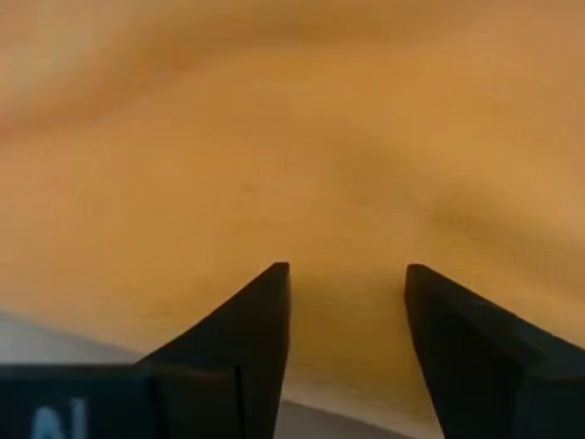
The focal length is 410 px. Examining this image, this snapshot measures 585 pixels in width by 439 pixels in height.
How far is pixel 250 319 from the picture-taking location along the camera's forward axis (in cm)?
7.5

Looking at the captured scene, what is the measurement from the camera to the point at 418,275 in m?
0.10

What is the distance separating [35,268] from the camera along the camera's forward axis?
13.1 cm

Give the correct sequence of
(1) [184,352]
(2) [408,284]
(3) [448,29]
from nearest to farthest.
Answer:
(1) [184,352] < (2) [408,284] < (3) [448,29]

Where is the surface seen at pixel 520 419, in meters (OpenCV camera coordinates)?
(0.035, 0.030, 0.060)

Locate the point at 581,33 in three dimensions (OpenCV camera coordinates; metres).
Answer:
(0.097, -0.062, 0.130)

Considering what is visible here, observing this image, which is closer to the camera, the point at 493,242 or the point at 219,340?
the point at 219,340

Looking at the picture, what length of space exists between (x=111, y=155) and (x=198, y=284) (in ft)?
0.18

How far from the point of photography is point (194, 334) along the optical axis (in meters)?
0.07

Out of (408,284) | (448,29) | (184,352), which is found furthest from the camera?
(448,29)

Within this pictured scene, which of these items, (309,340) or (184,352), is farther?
(309,340)

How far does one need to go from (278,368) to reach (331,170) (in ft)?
0.21

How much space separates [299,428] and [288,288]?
0.04m

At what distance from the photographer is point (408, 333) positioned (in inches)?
4.34

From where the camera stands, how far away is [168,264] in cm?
12.5

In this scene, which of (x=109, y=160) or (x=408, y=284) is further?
(x=109, y=160)

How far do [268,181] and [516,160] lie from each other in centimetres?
7.6

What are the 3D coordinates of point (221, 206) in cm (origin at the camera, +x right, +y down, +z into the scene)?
(-2.2, -0.4, 12.8)

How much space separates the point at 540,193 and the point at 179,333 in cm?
11.4

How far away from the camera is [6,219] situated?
137 millimetres

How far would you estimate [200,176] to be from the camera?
132 millimetres

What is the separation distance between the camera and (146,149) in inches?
5.37
